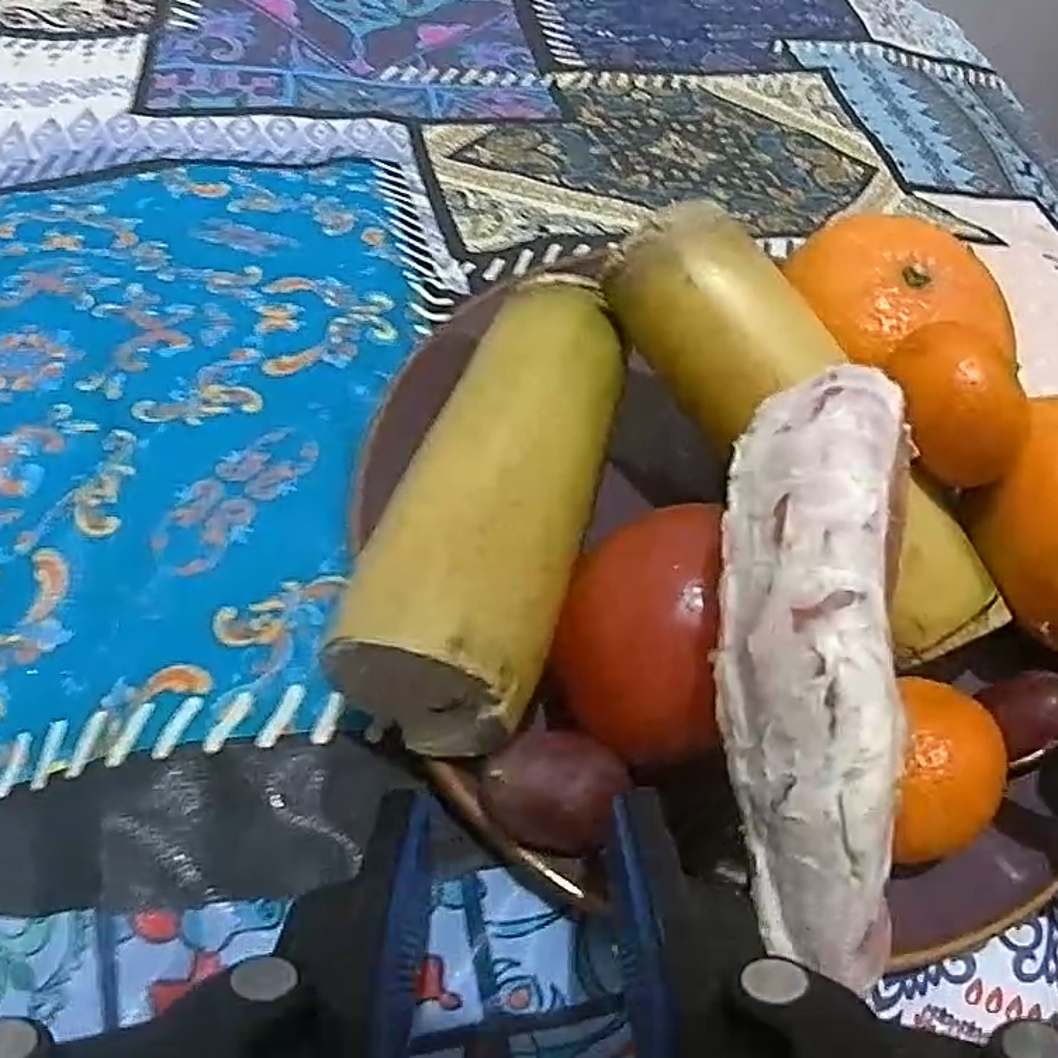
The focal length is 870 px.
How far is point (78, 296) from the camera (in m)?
0.23
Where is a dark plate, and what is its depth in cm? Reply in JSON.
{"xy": [947, 906], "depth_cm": 14.6}
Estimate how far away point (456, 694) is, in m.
0.13
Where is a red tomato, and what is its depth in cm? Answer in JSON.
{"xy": [635, 633], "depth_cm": 14.3}
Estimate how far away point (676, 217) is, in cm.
16.7
